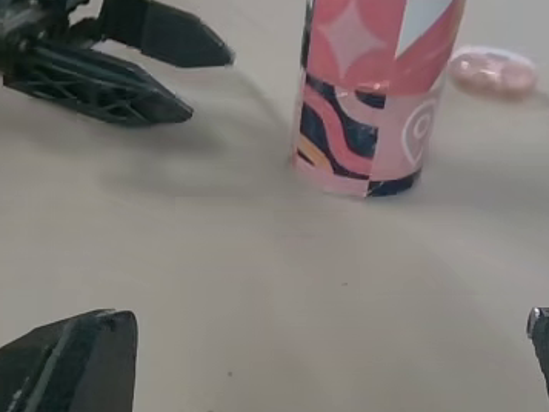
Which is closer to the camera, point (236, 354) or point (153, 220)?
point (236, 354)

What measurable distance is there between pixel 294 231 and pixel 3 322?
0.392ft

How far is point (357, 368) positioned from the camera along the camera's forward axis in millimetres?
196

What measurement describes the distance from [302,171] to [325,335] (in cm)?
10.8

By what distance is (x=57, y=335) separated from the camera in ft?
0.24

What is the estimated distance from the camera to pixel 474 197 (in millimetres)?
295

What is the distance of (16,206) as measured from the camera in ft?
0.85

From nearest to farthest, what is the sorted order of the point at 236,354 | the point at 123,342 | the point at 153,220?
the point at 123,342, the point at 236,354, the point at 153,220

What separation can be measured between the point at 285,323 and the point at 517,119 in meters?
0.24

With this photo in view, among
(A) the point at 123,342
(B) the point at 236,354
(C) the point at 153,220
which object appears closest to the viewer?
(A) the point at 123,342

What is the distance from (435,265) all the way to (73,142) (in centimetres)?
18.6

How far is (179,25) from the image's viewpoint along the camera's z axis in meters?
0.33

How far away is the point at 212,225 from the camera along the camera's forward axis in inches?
10.15

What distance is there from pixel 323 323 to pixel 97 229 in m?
0.10

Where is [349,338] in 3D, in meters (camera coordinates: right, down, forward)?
(0.026, 0.047, 0.208)

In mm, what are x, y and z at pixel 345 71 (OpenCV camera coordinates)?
(29, -55, 257)

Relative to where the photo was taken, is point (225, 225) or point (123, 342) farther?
point (225, 225)

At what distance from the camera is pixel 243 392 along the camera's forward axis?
0.604 ft

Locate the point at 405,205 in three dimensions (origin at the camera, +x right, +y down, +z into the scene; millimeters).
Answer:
(61, 0, 283)

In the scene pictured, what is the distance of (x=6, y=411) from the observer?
6.1 centimetres

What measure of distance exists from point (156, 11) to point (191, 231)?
0.453 ft

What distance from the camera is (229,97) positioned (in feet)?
1.18
